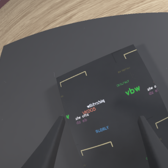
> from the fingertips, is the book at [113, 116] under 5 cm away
yes
